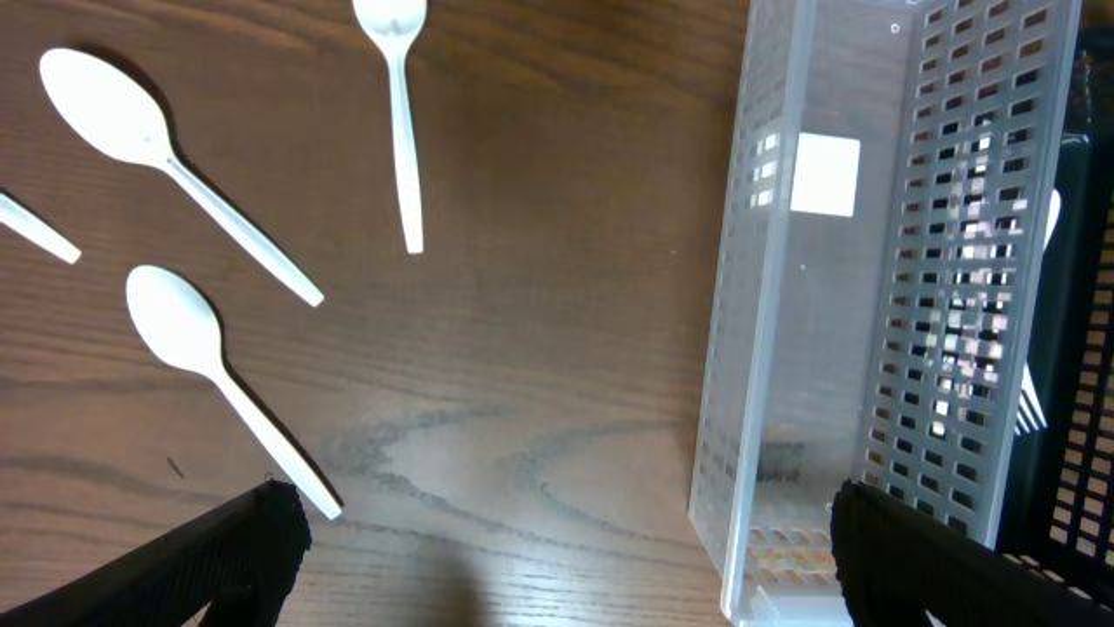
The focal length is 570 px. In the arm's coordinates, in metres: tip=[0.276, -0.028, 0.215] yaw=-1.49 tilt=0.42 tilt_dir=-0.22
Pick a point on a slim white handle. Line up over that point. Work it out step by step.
Slim white handle: at (234, 223)
Spot straight below the gripper: (505, 353)
Gap right in the picture ≈ -0.144 m
Gap up in the picture ≈ 0.069 m
Picture right, in the arm's axes = (cos(yaw), sin(yaw)) = (cos(-1.49), sin(-1.49)) = (0.081, -0.997)
Picture up, in the arm's axes = (-sin(yaw), cos(yaw)) = (0.997, 0.081)
Move = gap right × picture right + gap up × picture up = -0.144 × (0.081, -0.997) + 0.069 × (0.997, 0.081) = (0.057, 0.149) m
Target = tip + move = (0.276, -0.028) + (0.057, 0.149) = (0.333, 0.121) m
Distance to move = √(0.057² + 0.149²) = 0.160 m
Lined up before moving (within 0.02 m)? 0.160 ≥ 0.02, so no
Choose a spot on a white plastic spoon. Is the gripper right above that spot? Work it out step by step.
White plastic spoon: at (21, 220)
Spot straight below the gripper: (505, 353)
Gap right in the picture ≈ -0.245 m
Gap up in the picture ≈ 0.069 m
Picture right, in the arm's axes = (cos(yaw), sin(yaw)) = (cos(-1.49), sin(-1.49)) = (0.081, -0.997)
Picture up, in the arm's axes = (-sin(yaw), cos(yaw)) = (0.997, 0.081)
Move = gap right × picture right + gap up × picture up = -0.245 × (0.081, -0.997) + 0.069 × (0.997, 0.081) = (0.049, 0.250) m
Target = tip + move = (0.276, -0.028) + (0.049, 0.250) = (0.325, 0.222) m
Distance to move = √(0.049² + 0.250²) = 0.255 m
Lined up (within 0.02 m)? 0.255 ≥ 0.02, so no
